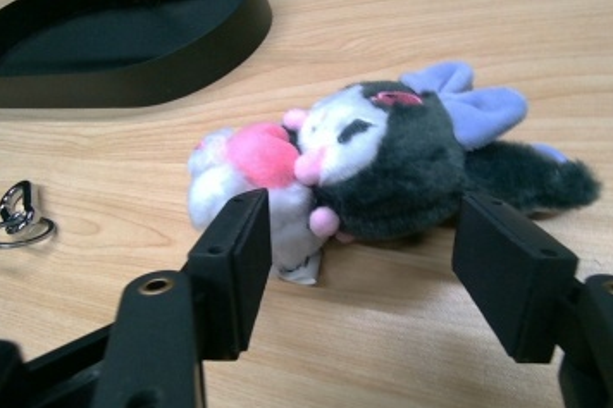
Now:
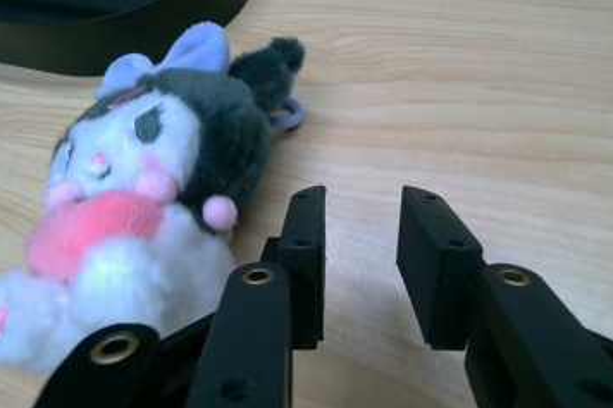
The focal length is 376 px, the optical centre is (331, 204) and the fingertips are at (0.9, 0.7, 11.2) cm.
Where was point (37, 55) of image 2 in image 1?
[116, 95]
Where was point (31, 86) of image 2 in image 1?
[112, 120]
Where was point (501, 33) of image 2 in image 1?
[482, 14]
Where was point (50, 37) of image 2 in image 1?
[128, 76]
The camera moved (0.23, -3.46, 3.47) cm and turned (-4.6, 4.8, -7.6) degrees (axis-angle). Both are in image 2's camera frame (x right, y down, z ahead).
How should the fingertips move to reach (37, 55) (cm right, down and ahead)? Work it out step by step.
Same point in image 1: (116, 95)
Lens distortion: small
With the camera's turn undone = (116, 95) rotated by (4.6, -4.8, 7.6) degrees = (85, 22)
Shift in x = 85 - 37 = 48 px
Pixels from centre = 85 - 331 = -246 px
Depth = (focal length × move right - pixels from centre × move ahead) / shift = (376 × 0.23 - (-246) × 3.47) / 48 = (86.48 - (-853.62)) / 48 = 940.1 / 48 = 19.6 cm
Right of the camera ≈ -15.5 cm
Down from the camera ≈ -7.9 cm
From the fingertips = (right, down, depth) - fingertips = (-15.5, -7.9, 19.6) - (0.9, 0.7, 11.2) = (-16.4, -8.6, 8.4) cm
Is that point where the fingertips would close? no
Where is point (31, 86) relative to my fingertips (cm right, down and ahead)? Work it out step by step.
Same point in image 1: (112, 120)
Lens distortion: small
With the camera's turn undone = (112, 120) rotated by (4.6, -4.8, 7.6) degrees = (78, 49)
Shift in x = 78 - 31 = 47 px
Pixels from centre = 78 - 331 = -253 px
Depth = (focal length × move right - pixels from centre × move ahead) / shift = (376 × 0.23 - (-253) × 3.47) / 47 = (86.48 - (-877.91)) / 47 = 964.39 / 47 = 20.5 cm
Right of the camera ≈ -16.5 cm
Down from the camera ≈ -6.5 cm
From the fingertips = (right, down, depth) - fingertips = (-16.5, -6.5, 20.5) - (0.9, 0.7, 11.2) = (-17.4, -7.2, 9.3) cm
Is that point where the fingertips would close? no
